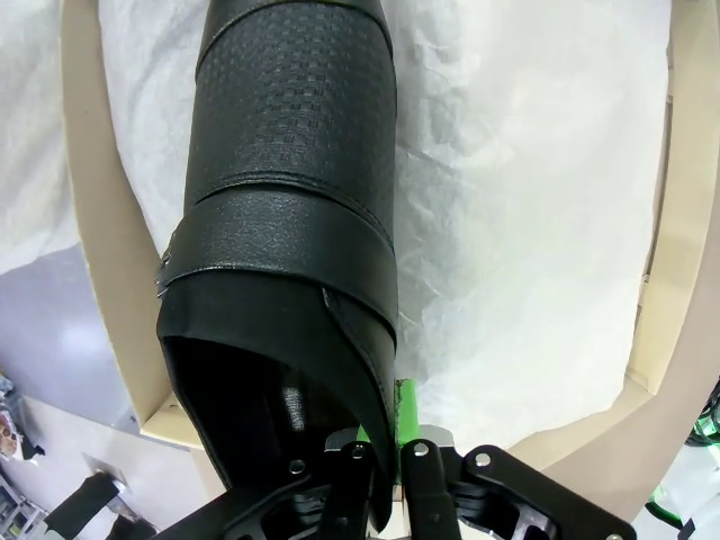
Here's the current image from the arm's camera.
**what depth is the surface at (416, 296) at
Measure in inches.**
7.1 inches

**the depth at the shoe seen at (294, 203) in inches?**
3.6 inches

**How much deeper does the surface at (177, 405) sit in the image than the surface at (552, 241) in inches?**
3.7 inches

